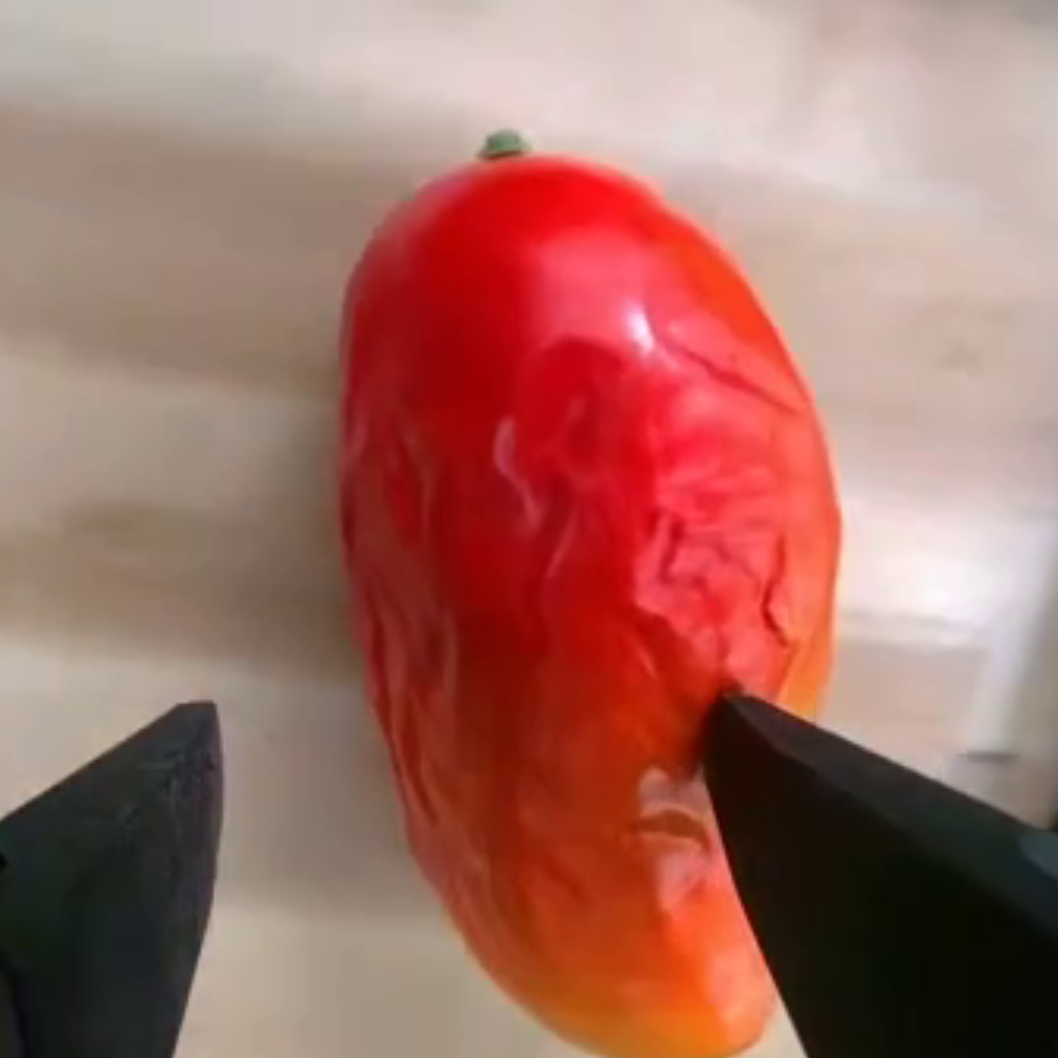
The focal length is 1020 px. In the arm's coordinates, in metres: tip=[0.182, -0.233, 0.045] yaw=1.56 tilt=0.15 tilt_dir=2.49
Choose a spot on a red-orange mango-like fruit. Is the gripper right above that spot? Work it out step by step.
Red-orange mango-like fruit: pixel (594, 582)
Where the gripper would land: (484, 737)
Offset right in the picture: about 0.010 m
Offset up in the picture: about 0.017 m
Picture right, in the arm's axes = (cos(yaw), sin(yaw)) = (cos(1.56), sin(1.56)) = (0.011, 1.000)
Picture up, in the arm's axes = (-sin(yaw), cos(yaw)) = (-1.000, 0.011)
Move = offset right * picture right + offset up * picture up = 0.010 * (0.011, 1.000) + 0.017 * (-1.000, 0.011) = (-0.017, 0.010) m
Goal = tip + move = (0.182, -0.233) + (-0.017, 0.010) = (0.165, -0.223) m
Distance to move = sqrt((-0.017)^2 + 0.010^2) = 0.01972 m
Lined up (within 0.02 m)? 0.01972 < 0.02, so yes
